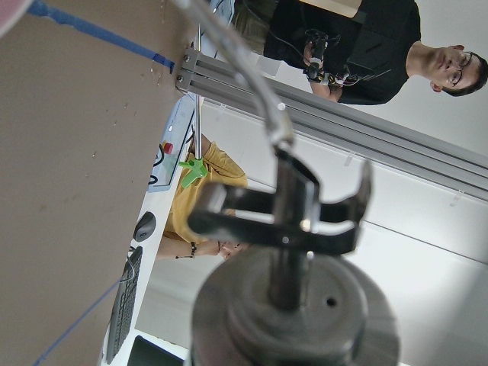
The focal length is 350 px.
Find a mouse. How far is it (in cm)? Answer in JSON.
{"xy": [146, 224], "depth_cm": 103.5}
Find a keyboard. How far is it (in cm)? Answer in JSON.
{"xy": [123, 309], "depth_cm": 111.8}
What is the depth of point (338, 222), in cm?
16.2
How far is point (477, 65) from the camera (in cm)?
134.8
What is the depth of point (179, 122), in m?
0.960
